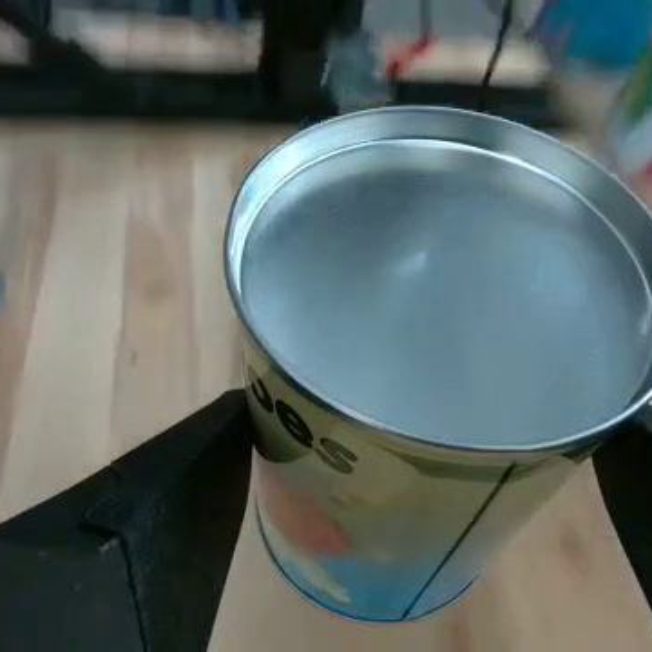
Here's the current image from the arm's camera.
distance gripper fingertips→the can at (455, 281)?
That's about 1.2 inches.
